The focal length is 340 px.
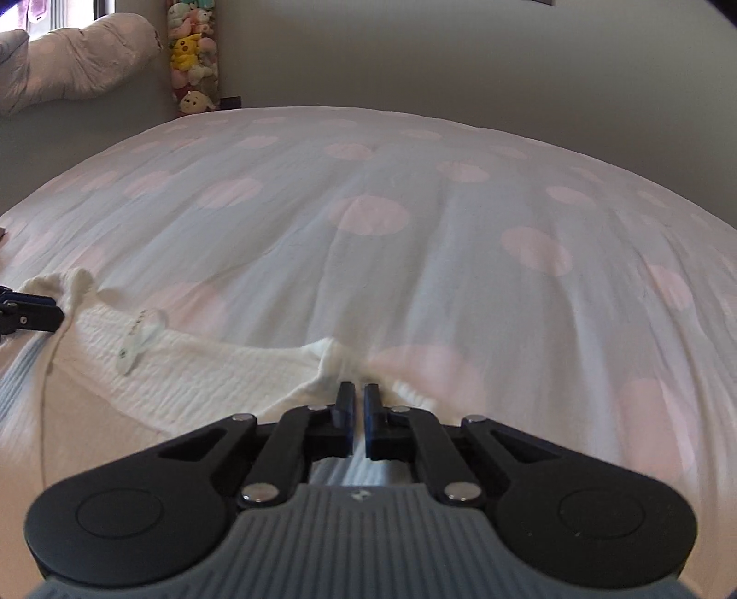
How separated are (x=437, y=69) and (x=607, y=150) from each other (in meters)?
0.812

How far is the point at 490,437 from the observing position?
7.6cm

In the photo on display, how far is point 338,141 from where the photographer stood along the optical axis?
47.0 centimetres

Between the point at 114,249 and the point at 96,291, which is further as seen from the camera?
the point at 114,249

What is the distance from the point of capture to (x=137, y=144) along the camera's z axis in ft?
1.901

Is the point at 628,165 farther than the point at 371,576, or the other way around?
the point at 628,165

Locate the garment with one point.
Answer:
(221,369)

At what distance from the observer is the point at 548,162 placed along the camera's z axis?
1.596ft

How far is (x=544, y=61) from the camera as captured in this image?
3.233 ft

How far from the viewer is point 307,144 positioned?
456 mm

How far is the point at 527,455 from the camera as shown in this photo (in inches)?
2.74

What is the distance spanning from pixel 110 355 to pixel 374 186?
0.288m

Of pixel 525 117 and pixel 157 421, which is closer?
pixel 157 421

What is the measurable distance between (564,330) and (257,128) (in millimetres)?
582

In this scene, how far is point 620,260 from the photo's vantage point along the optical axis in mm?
265

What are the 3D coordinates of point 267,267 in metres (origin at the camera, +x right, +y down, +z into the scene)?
(-0.065, -0.028, 0.235)

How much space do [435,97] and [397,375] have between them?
4.812 ft

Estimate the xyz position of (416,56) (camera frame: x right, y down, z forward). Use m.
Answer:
(0.237, -1.069, 1.171)
